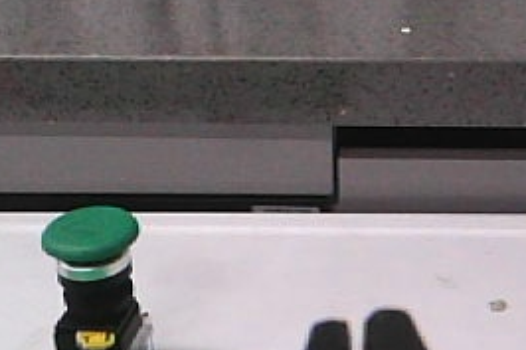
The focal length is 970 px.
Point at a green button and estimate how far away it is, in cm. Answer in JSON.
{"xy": [95, 234], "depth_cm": 39.1}
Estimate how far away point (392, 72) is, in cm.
51.8
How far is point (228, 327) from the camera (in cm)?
46.1
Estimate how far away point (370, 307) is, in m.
0.474
